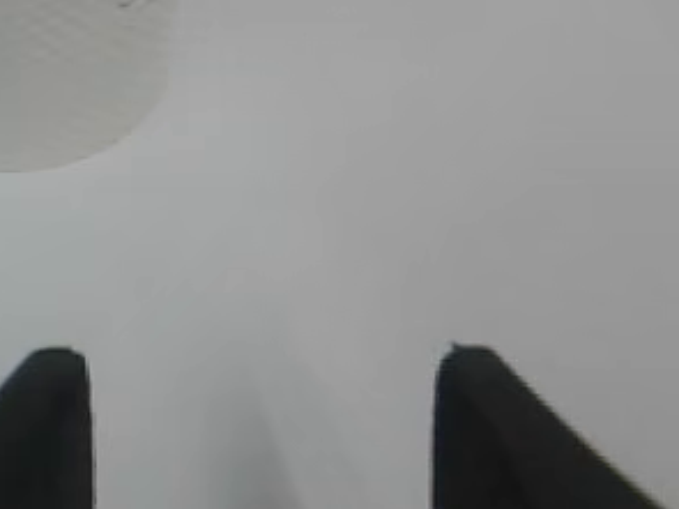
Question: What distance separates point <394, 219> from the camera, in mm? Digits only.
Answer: 205

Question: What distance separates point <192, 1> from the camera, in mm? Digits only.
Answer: 227

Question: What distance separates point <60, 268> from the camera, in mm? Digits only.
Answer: 191

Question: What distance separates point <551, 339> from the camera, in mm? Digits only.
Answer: 196

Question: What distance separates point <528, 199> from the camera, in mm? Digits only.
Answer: 211

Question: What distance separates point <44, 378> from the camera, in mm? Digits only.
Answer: 109

